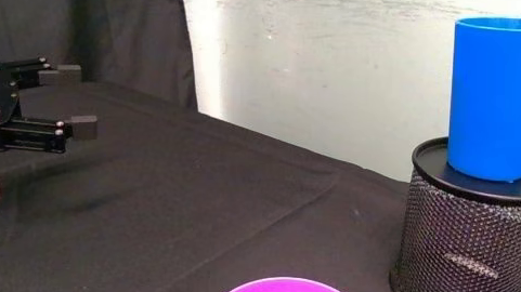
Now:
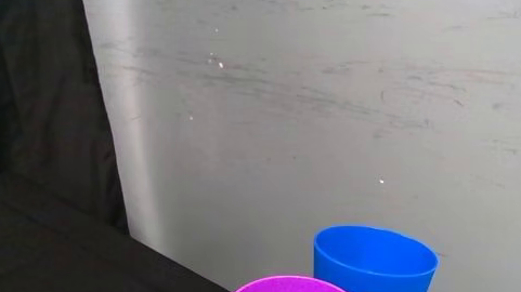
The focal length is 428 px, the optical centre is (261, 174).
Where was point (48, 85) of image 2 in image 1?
[137, 2]
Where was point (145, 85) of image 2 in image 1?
[224, 8]
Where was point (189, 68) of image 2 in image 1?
out of view
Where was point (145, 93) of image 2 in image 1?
[224, 16]
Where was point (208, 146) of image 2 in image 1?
[286, 64]
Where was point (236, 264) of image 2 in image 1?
hidden
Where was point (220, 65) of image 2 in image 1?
out of view
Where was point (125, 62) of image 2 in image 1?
out of view
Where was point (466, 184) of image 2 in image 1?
out of view
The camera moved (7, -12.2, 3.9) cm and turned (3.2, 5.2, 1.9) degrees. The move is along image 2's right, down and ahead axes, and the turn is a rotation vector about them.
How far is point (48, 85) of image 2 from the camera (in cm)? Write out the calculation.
Same point in image 1: (137, 2)
Lens distortion: small
Corrected for the turn = (137, 2) rotated by (-3.2, -5.2, -1.9) degrees = (91, 29)
Parallax in y = 29 - 85 = -56 px
Pixels from centre = 29 - 174 = -145 px
Depth = (focal length * move down - pixels from centre * move ahead) / parallax = (428 * (-12.2) - (-145) * 3.9) / (-56) = (-5221.6 - (-565.5)) / (-56) = -4656.1 / (-56) = 83.1 cm
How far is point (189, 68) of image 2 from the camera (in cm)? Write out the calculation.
Same point in image 1: out of view, so can't triangulate
Depth ≈ 81.7 cm
